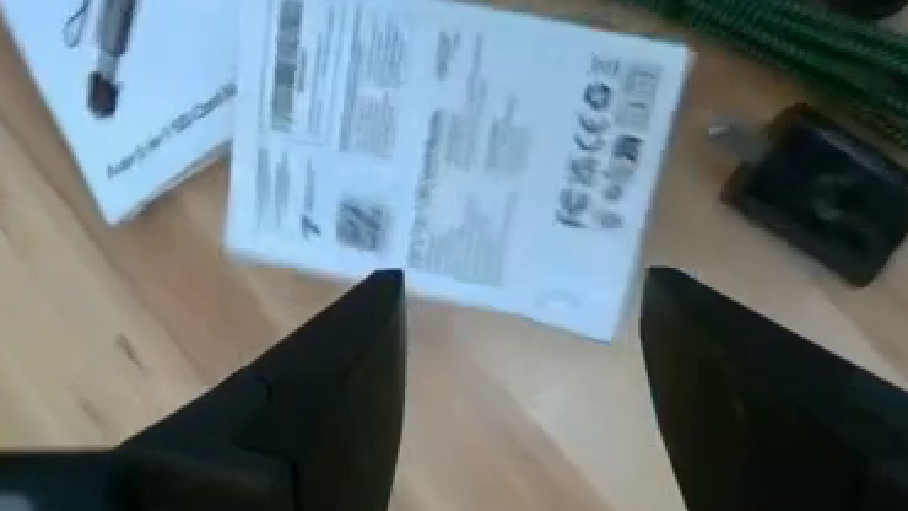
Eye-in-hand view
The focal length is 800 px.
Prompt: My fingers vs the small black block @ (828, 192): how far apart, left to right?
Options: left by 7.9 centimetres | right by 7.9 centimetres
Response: right by 7.9 centimetres

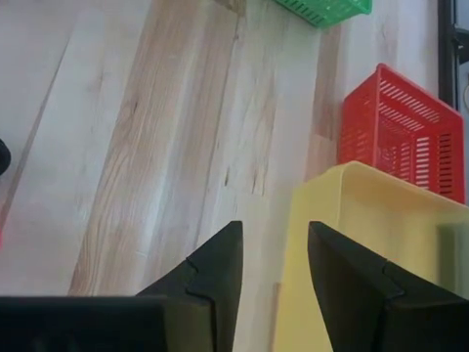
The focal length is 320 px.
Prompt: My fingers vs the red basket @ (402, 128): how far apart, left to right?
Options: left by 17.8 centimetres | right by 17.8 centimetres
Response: right by 17.8 centimetres

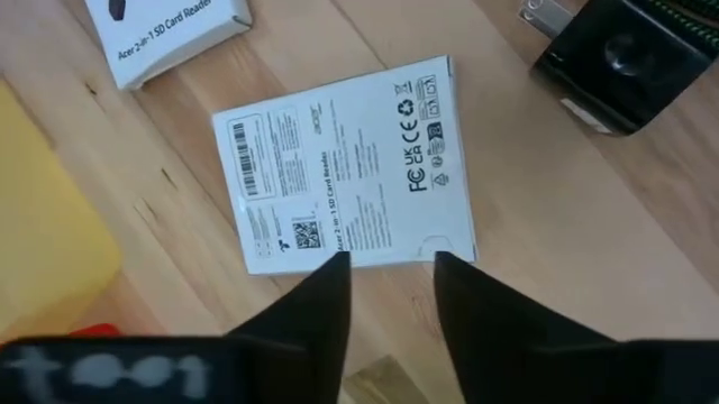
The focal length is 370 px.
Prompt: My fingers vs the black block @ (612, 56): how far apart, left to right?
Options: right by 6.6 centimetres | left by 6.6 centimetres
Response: right by 6.6 centimetres

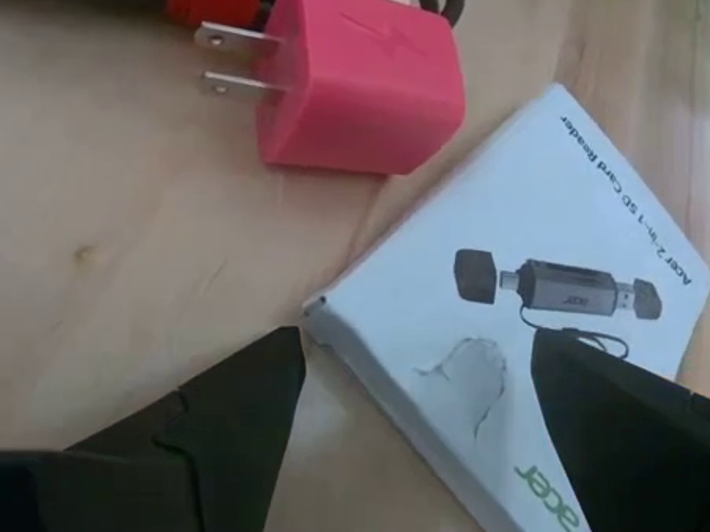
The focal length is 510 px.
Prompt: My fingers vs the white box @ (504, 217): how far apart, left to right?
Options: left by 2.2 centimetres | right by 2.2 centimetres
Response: right by 2.2 centimetres

